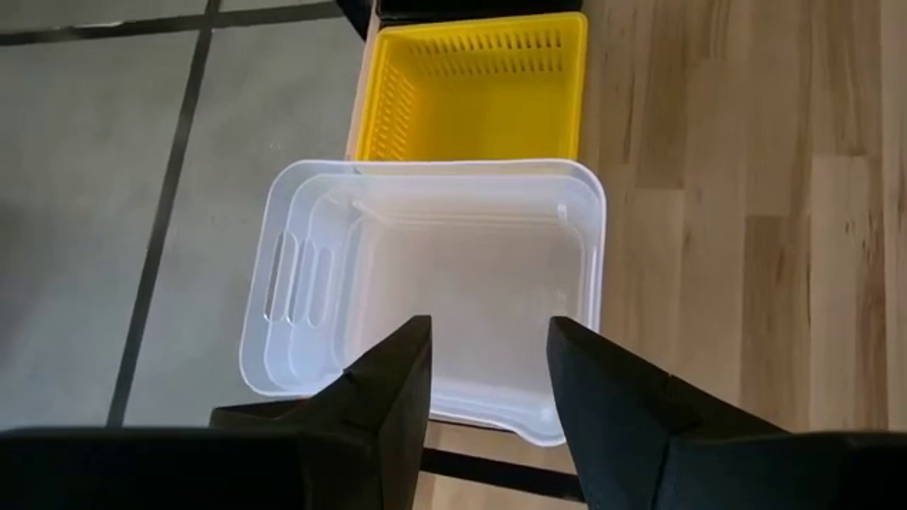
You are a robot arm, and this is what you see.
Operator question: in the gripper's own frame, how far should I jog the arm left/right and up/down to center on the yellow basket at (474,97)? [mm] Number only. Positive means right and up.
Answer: (3, 52)
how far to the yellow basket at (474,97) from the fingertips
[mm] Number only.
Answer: 329
